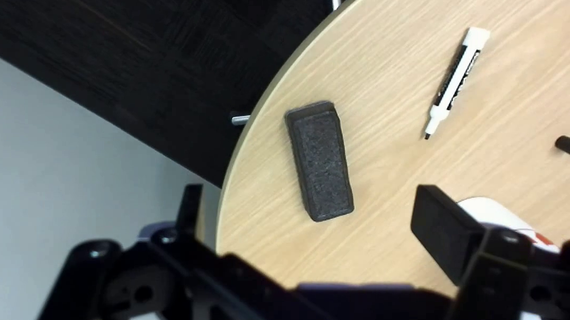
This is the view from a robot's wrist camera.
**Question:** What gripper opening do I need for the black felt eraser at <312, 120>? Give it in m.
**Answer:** 0.050 metres

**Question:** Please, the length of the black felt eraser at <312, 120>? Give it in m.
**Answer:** 0.127 metres

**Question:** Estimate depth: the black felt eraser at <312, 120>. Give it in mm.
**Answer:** 381 millimetres

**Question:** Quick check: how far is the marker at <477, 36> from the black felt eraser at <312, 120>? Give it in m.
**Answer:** 0.178 metres

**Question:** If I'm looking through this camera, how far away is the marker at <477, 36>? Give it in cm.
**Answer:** 37.6 centimetres

